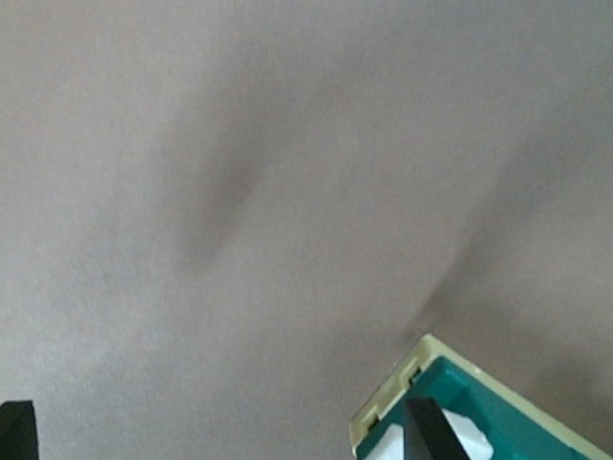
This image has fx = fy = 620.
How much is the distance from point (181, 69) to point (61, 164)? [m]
0.050 metres
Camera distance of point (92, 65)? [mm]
187 millimetres
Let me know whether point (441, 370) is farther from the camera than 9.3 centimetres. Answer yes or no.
Yes
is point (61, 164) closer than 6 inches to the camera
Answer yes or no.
No
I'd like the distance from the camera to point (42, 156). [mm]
195 millimetres
